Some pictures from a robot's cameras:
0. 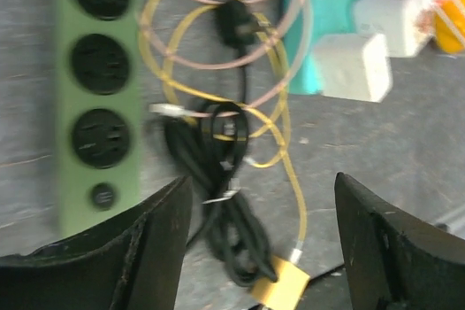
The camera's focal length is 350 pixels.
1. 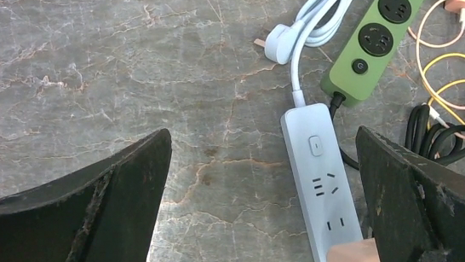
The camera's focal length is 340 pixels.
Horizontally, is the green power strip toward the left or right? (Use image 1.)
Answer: Right
